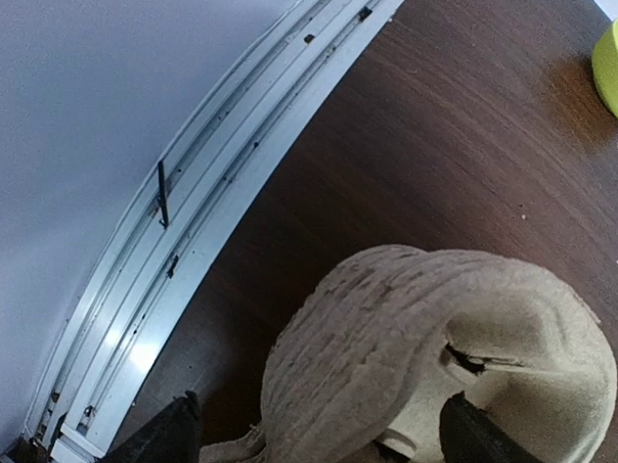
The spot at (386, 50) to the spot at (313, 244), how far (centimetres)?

Looks like 13.4 cm.

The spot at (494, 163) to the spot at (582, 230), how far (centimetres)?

Looks like 10.3 cm.

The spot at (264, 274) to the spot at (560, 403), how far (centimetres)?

Looks like 14.8 cm.

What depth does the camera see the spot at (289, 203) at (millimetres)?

The depth is 183 mm.

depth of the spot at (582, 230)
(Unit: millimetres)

Somewhere near 213 mm.

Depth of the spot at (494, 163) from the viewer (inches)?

Depth: 8.0 in.

